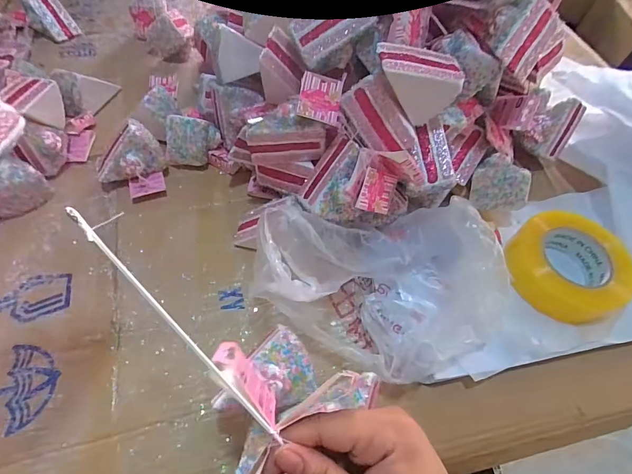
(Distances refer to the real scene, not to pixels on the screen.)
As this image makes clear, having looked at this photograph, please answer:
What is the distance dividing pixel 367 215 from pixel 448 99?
0.156 metres

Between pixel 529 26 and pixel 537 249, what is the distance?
247mm

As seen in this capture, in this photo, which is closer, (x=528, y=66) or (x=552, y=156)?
(x=528, y=66)

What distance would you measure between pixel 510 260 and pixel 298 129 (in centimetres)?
30.9

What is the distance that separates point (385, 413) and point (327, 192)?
0.794ft

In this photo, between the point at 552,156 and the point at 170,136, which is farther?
the point at 552,156

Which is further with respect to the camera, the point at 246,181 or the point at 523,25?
the point at 246,181

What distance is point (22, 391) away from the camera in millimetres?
365

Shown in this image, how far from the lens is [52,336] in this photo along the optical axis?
39.2 cm

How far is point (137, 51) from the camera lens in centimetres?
66.7

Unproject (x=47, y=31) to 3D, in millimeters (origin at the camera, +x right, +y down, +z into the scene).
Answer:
(-483, -370, 651)

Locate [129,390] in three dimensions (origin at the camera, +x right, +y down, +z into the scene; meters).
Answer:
(-0.191, 0.156, 0.370)

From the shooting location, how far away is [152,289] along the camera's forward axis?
0.431 m

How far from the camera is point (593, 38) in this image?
1534mm

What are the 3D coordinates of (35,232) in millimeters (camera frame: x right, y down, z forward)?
(-353, -6, 454)

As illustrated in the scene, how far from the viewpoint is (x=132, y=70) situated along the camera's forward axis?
2.085 ft

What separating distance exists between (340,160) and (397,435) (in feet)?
0.913

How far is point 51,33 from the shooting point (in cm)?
65.0

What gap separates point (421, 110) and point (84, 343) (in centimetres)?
44.3

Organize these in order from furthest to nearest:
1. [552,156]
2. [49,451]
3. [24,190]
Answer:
[552,156]
[24,190]
[49,451]

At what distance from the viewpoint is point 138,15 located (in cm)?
65.7

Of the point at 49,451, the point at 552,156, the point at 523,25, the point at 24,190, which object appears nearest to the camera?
the point at 49,451

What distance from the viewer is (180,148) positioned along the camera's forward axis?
0.502 meters
